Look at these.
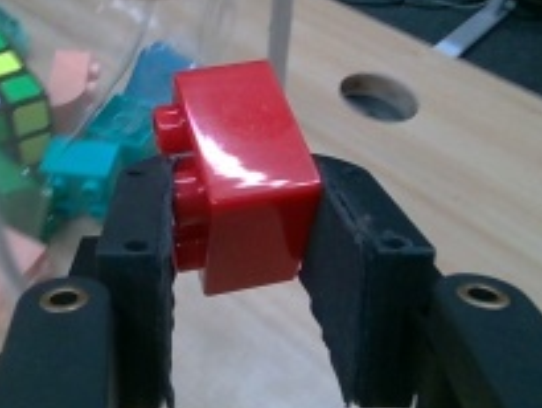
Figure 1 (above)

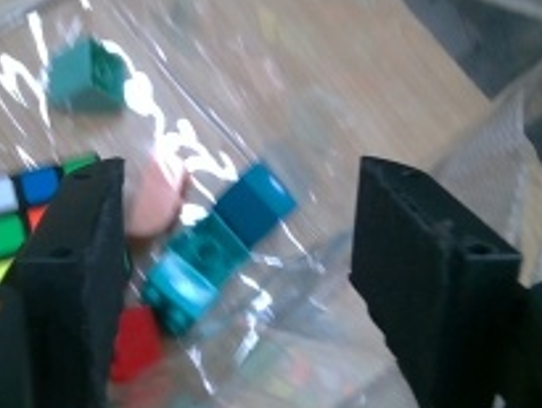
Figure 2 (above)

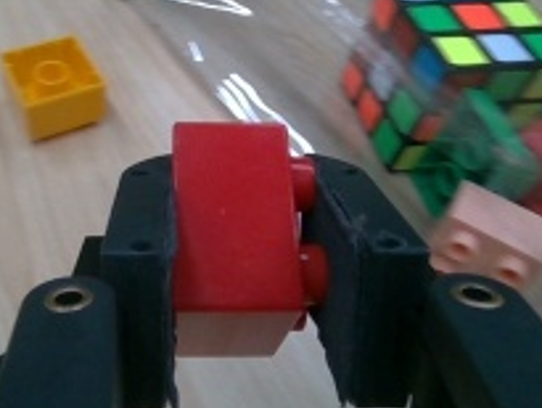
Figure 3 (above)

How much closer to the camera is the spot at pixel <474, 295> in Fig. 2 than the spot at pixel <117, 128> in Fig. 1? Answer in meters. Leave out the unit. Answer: 0.198
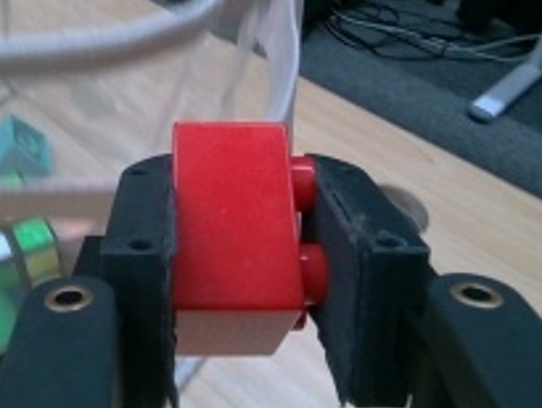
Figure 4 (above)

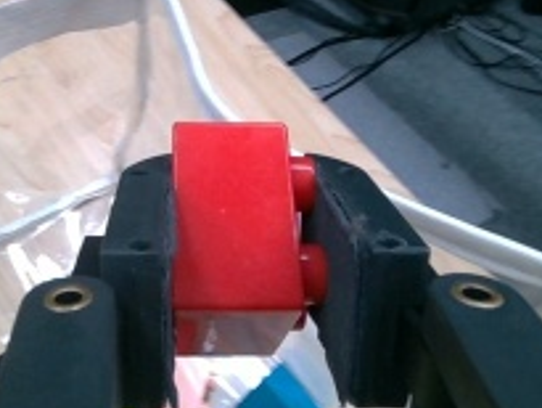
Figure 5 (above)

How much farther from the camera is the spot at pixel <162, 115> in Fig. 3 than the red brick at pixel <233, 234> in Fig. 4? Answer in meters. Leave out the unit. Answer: 0.142
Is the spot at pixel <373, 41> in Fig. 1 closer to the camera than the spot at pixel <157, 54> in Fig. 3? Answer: no
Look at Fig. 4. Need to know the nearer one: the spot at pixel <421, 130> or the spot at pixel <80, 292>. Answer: spot at pixel <80, 292>
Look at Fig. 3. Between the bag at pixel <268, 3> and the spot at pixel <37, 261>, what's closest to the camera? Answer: spot at pixel <37, 261>
